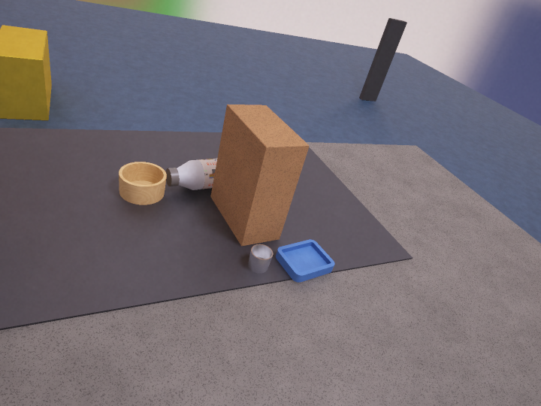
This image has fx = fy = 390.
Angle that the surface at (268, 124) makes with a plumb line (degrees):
90
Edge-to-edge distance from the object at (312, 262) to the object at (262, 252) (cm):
1.9
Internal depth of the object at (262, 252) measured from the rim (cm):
2.2
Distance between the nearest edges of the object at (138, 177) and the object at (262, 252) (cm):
18.1
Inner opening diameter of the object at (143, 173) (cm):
6.2
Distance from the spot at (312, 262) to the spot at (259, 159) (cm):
17.9
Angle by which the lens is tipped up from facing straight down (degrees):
56
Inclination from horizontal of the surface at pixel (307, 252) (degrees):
0
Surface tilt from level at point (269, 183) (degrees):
90
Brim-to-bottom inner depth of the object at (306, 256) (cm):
0.8
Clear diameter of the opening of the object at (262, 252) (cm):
2.8
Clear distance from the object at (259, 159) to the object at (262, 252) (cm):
2.8
